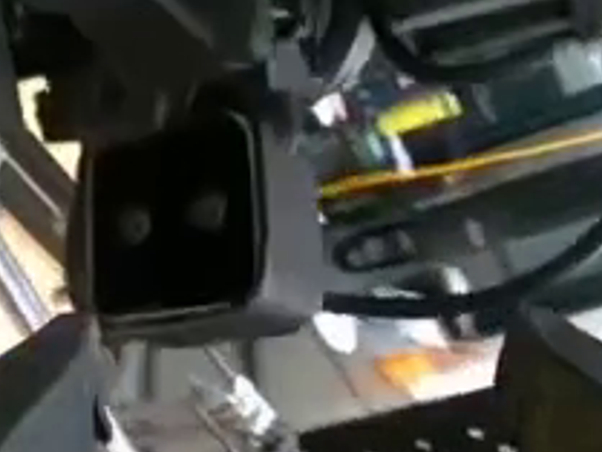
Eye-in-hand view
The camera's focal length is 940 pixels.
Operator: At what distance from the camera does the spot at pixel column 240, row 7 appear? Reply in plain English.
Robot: The distance between the lens and the spot at pixel column 240, row 7 is 16.2 cm.
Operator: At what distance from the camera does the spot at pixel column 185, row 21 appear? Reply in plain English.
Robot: The distance between the lens and the spot at pixel column 185, row 21 is 16.0 cm.
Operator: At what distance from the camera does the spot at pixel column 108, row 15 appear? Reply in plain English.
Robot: The distance between the lens and the spot at pixel column 108, row 15 is 16.1 cm.
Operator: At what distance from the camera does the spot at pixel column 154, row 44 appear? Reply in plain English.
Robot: The distance between the lens and the spot at pixel column 154, row 44 is 16.9 cm.
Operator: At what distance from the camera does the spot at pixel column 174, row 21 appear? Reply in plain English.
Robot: The distance between the lens and the spot at pixel column 174, row 21 is 16.0 cm.
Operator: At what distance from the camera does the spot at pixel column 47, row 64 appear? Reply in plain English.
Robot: The distance between the lens and the spot at pixel column 47, row 64 is 19.5 cm.
